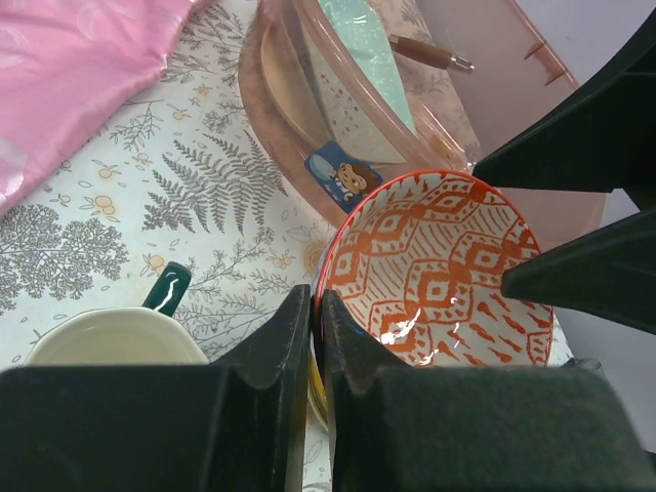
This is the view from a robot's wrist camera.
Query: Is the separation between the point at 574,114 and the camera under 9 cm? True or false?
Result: false
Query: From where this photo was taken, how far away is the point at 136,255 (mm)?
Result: Looks like 304 mm.
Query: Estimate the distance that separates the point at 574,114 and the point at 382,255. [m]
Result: 0.107 m
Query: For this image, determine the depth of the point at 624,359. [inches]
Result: Somewhere near 22.7 in.
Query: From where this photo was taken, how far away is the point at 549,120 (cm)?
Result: 18.3 cm.
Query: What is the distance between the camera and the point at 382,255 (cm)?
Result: About 19.5 cm.
